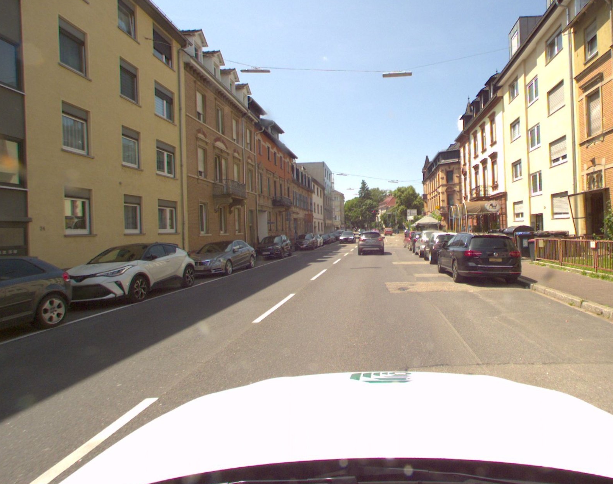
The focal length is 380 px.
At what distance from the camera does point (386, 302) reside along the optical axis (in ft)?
26.6

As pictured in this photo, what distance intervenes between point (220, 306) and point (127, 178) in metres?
10.6

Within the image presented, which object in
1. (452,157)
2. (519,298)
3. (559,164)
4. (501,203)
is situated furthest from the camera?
(452,157)

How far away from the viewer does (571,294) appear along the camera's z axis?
7.40 metres

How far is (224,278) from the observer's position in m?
15.4

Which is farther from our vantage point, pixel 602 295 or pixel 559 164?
pixel 559 164

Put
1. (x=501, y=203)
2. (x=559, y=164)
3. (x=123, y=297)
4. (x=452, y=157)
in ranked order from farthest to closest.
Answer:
(x=452, y=157) > (x=501, y=203) > (x=559, y=164) > (x=123, y=297)

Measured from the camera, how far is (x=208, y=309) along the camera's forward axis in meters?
8.60

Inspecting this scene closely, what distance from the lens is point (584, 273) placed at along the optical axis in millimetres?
9721

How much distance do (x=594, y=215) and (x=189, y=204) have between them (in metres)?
20.1

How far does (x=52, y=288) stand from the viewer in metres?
8.05

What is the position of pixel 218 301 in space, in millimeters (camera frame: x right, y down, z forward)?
(-1981, 1392, 9610)

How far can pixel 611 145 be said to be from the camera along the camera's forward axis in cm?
1264

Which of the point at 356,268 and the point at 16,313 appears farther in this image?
the point at 356,268

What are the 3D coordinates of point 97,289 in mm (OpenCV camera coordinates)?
(-4730, 1093, 9964)

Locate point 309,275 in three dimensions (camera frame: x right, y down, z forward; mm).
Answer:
(245, 1181, 13725)

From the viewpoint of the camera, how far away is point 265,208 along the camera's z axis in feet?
116

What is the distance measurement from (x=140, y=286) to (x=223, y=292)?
2.01 meters

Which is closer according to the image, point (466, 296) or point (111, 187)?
point (466, 296)

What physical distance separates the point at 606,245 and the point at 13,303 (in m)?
14.7

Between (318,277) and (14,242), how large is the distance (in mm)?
8875

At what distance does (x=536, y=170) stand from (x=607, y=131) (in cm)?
757

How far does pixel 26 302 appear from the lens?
7.62 m
